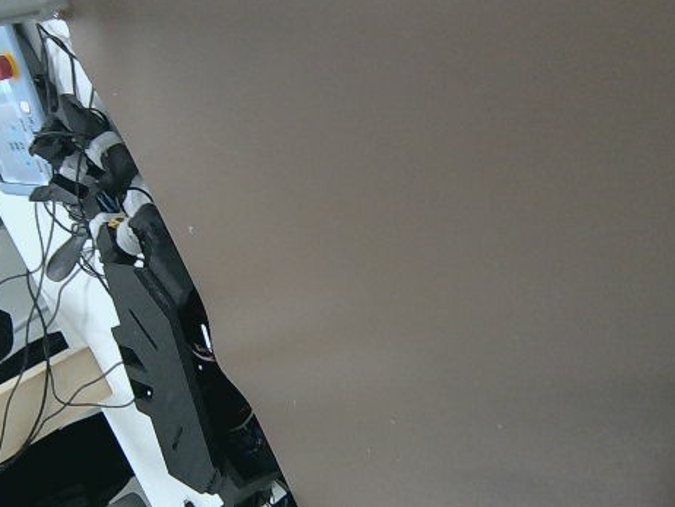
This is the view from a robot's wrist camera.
For this image, determine the depth of the spot at (406, 10). Use inches.

Somewhere near 13.8 inches.

I'd like the distance from the camera to the spot at (117, 151). Use inches.

The camera is 30.5 inches from the spot at (117, 151).

How far is the spot at (588, 224) located from the spot at (117, 151) (inches)?

I get 23.1 inches.

